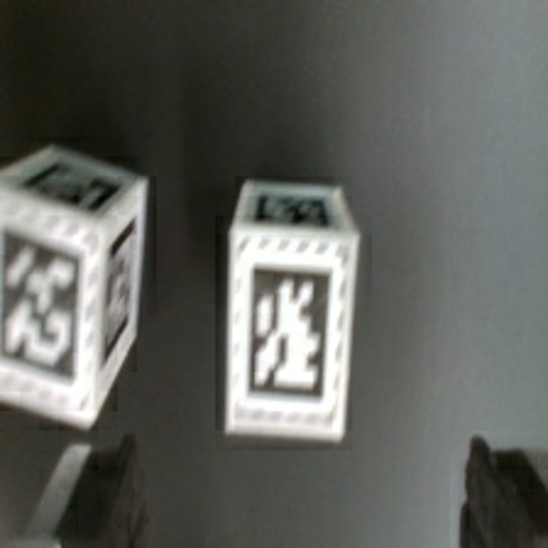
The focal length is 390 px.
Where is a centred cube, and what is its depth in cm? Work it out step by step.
Position in the image: (294, 248)
Edges: (228, 306), (351, 314)
Size in the image = √((351 − 228)² + (314 − 306)²) = 123 px
True size ≈ 3.1 cm
Depth = focal length × true size / size in the image = 390 × 3.1 / 123 = 9.8 cm
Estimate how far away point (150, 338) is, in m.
0.132
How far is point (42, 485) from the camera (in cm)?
14.1
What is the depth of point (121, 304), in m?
0.114
